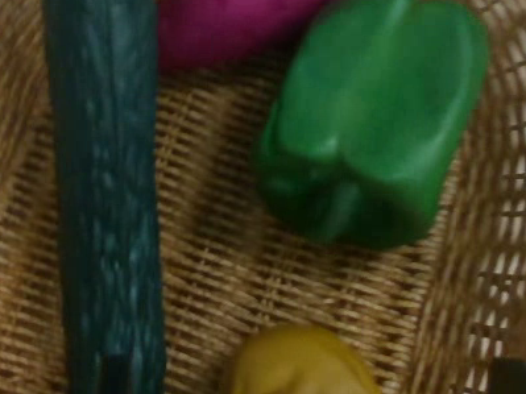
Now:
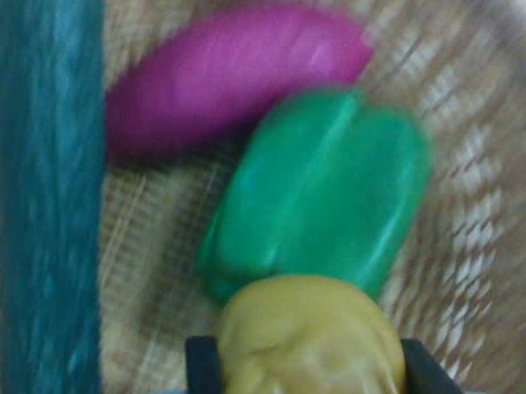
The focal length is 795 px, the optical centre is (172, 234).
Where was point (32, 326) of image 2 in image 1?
[91, 222]
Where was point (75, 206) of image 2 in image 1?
[132, 104]
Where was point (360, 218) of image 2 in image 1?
[416, 107]
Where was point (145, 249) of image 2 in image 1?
[191, 161]
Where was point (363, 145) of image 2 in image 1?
[417, 38]
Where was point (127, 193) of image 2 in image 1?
[172, 106]
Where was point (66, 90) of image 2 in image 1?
out of view
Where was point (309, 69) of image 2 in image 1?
out of view
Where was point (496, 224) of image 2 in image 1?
out of view
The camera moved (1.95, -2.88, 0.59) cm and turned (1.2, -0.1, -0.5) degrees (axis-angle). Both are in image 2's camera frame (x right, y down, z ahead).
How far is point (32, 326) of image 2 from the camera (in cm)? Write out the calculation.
Match in image 1: (91, 222)
Lens distortion: small
Corrected for the turn = (91, 222) rotated by (-1.2, 0.1, 0.5) degrees = (92, 238)
Disparity in y = 238 - 326 = -88 px
Pixels from centre = 238 - 234 = 4 px
Depth = (focal length × move down - pixels from centre × move ahead) / disparity = (795 × (-2.88) - 4 × 0.59) / (-88) = (-2289.6 - 2.36) / (-88) = -2291.96 / (-88) = 26.0 cm
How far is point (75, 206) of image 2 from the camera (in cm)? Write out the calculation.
Match in image 1: (132, 104)
Lens distortion: small
Corrected for the turn = (132, 104) rotated by (-1.2, 0.1, 0.5) degrees = (135, 121)
Disparity in y = 121 - 206 = -85 px
Pixels from centre = 121 - 234 = -113 px
Depth = (focal length × move down - pixels from centre × move ahead) / disparity = (795 × (-2.88) - (-113) × 0.59) / (-85) = (-2289.6 - (-66.67)) / (-85) = -2222.93 / (-85) = 26.2 cm
